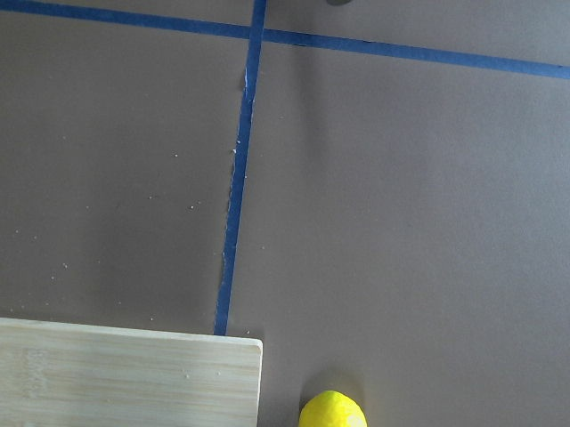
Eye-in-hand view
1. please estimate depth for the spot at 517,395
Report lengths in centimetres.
About 34 cm.
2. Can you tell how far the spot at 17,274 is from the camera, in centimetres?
Depth: 33 cm.
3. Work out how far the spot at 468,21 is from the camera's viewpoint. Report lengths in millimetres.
The spot at 468,21 sits about 337 mm away.
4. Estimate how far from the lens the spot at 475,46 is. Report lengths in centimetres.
Close to 34 cm.
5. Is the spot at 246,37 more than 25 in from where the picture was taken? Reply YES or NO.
NO
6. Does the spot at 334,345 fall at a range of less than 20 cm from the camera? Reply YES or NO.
NO
